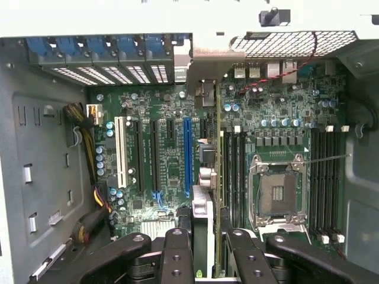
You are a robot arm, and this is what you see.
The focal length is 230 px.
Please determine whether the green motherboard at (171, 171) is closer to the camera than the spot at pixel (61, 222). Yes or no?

No.

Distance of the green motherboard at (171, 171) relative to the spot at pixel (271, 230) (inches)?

5.8 inches.

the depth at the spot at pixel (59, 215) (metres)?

0.213 metres.

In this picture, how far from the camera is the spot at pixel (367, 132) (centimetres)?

27.2 centimetres.

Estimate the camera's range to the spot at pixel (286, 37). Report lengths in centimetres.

19.2 centimetres.

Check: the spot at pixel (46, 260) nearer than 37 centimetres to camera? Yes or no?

Yes.

